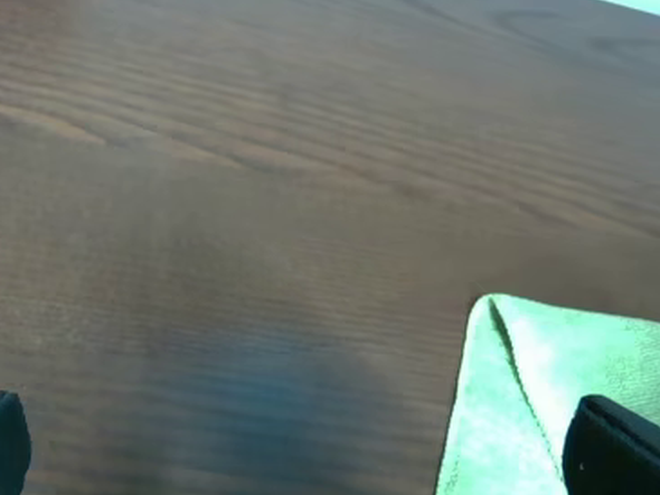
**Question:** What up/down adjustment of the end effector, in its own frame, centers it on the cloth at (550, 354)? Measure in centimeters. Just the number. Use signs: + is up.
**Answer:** -10.7

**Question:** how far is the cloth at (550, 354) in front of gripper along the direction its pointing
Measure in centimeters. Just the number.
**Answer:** 14.9

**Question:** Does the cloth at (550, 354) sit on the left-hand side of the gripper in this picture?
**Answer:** No.

